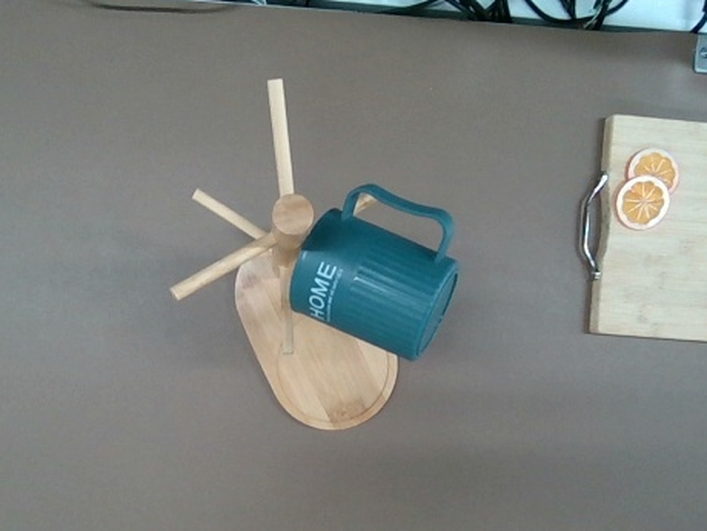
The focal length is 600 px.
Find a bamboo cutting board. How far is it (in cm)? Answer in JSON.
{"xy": [653, 291], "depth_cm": 65.2}
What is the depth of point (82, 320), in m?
0.626
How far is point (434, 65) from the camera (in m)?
0.643
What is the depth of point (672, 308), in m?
0.654
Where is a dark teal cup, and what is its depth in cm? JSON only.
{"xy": [363, 280], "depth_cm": 39.1}
